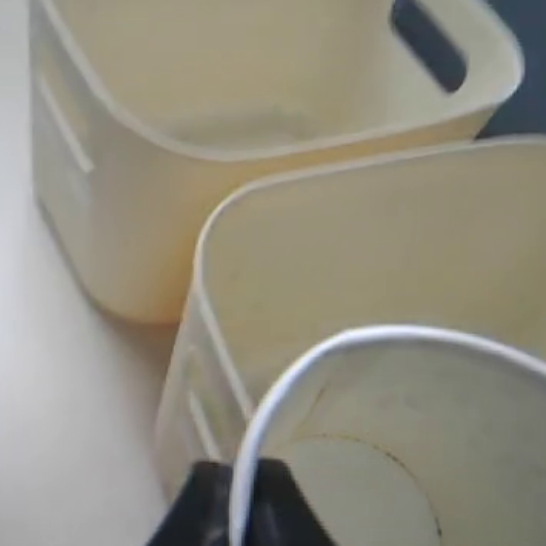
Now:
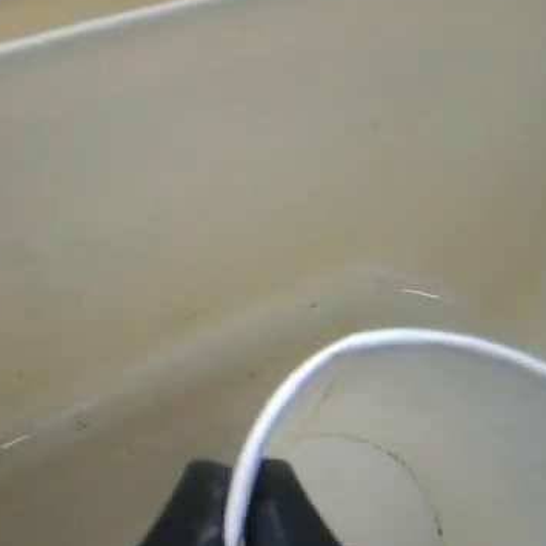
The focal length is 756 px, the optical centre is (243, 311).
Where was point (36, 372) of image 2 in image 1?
[242, 350]
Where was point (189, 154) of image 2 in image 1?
[360, 237]
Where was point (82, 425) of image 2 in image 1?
[256, 389]
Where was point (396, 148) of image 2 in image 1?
[455, 249]
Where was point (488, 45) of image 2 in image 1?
[509, 201]
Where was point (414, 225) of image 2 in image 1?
[457, 297]
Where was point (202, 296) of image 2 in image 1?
[334, 321]
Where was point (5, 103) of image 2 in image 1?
[304, 203]
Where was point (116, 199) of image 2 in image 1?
[322, 254]
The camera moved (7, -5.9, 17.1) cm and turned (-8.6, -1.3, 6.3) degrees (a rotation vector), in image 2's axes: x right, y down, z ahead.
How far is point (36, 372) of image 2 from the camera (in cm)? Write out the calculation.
In image 1: (242, 350)
Lens distortion: small
With the camera's turn undone = (242, 350) rotated by (8.6, 1.3, -6.3) degrees = (257, 235)
Disparity in x = 257 - 36 = 221 px
Pixels from centre = 257 - 243 = 14 px
Depth = (focal length * move right - pixels from centre * move ahead) / disparity = (756 * 7 - 14 * 17.1) / 221 = (5292 - 239.4) / 221 = 5052.6 / 221 = 22.9 cm
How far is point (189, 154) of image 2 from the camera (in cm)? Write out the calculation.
In image 1: (360, 237)
Lens distortion: small
With the camera's turn undone = (360, 237) rotated by (8.6, 1.3, -6.3) degrees = (366, 106)
Disparity in x = 366 - 189 = 177 px
Pixels from centre = 366 - 243 = 123 px
Depth = (focal length * move right - pixels from centre * move ahead) / disparity = (756 * 7 - 123 * 17.1) / 177 = (5292 - 2103.3) / 177 = 3188.7 / 177 = 18.0 cm
